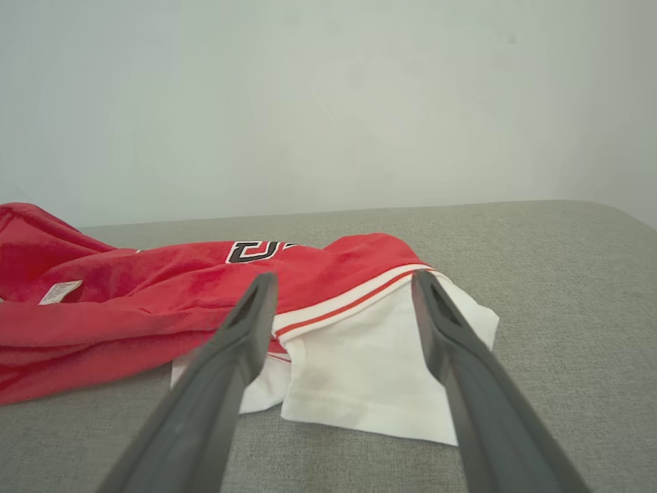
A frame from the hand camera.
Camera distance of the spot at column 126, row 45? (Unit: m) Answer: 0.598
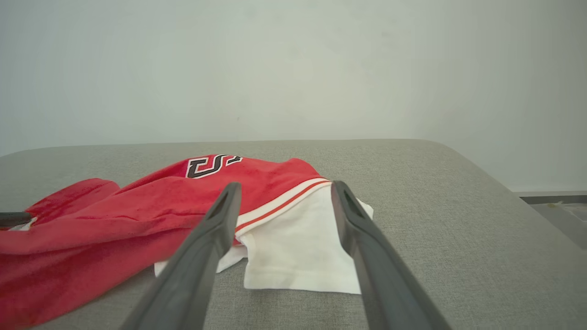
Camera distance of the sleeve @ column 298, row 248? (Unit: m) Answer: 0.218
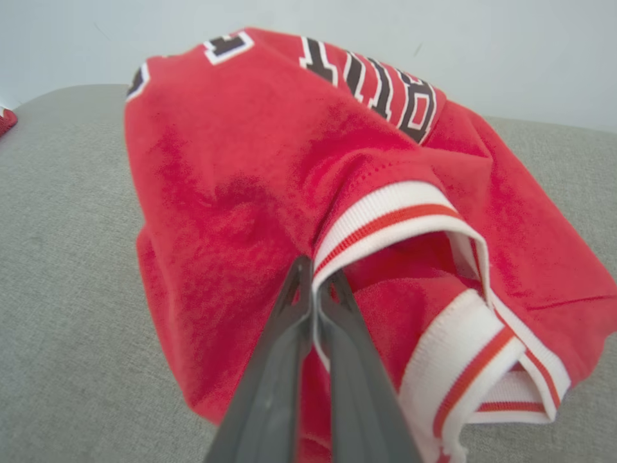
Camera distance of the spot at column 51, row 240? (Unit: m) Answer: 0.238
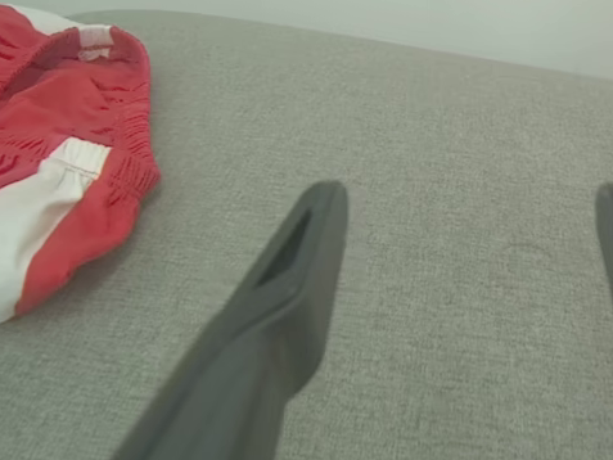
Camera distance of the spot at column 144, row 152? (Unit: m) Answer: 0.323
